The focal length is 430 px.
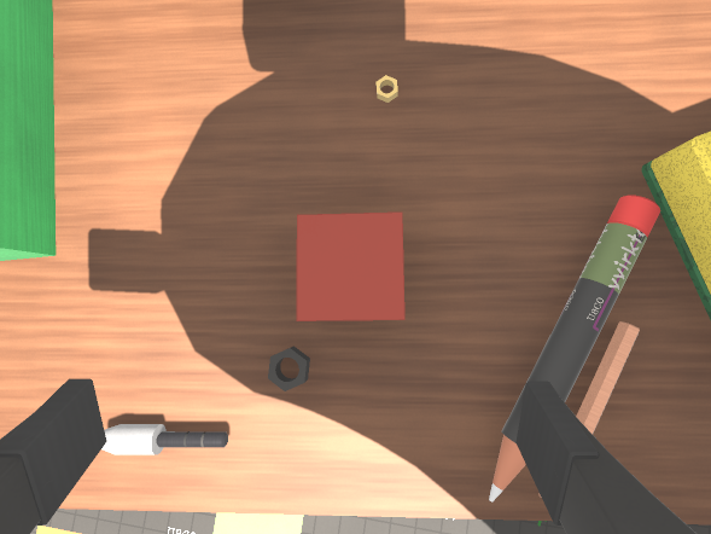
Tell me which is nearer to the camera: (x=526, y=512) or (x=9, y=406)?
(x=526, y=512)

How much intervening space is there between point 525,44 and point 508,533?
21.8cm

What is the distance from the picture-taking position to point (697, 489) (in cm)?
17.9

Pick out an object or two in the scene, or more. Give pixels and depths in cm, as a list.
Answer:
- block (350,267): 15.8 cm
- marker (582,318): 17.3 cm
- nut (278,373): 19.0 cm
- plug (157,439): 18.8 cm

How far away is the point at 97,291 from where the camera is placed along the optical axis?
0.205 m

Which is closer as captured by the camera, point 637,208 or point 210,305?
point 637,208

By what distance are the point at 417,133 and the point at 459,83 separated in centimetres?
3.1

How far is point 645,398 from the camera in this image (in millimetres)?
183

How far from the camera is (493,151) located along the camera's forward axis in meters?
0.196

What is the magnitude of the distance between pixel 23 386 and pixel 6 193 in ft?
0.291

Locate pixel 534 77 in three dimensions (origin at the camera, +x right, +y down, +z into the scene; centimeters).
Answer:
(8.3, -8.7, 19.8)

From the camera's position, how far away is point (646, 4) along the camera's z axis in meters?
0.197

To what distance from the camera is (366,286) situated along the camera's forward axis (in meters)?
0.157

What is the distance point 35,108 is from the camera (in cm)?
20.3

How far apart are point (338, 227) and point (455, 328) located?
73 mm

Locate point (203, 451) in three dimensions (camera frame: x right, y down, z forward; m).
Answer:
(-0.068, 0.082, 0.196)

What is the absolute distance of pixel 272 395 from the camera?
19.5 cm
